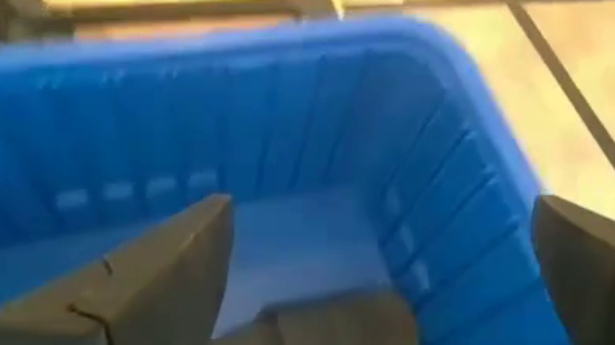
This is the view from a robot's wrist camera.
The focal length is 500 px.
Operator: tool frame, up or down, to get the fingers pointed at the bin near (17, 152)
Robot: Move down.
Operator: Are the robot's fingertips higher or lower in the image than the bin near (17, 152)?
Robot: In the image, the robot's fingertips appear lower than the bin near (17, 152).
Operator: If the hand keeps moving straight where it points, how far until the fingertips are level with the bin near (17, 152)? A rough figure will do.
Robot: It's 176 mm.
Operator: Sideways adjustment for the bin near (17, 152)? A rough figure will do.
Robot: Maybe 191 mm to the left.
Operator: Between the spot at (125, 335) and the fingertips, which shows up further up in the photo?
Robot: The fingertips are further up in the photo.
